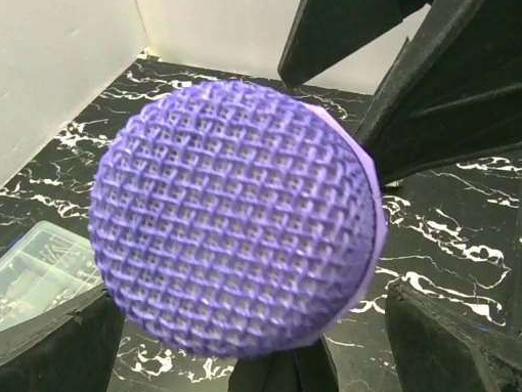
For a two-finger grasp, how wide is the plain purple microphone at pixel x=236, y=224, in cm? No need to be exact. about 5 cm
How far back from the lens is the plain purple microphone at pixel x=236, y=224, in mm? about 62 mm
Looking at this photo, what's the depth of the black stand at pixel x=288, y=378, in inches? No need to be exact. about 6 in
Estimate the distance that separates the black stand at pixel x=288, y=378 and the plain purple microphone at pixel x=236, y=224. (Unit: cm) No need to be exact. about 11 cm
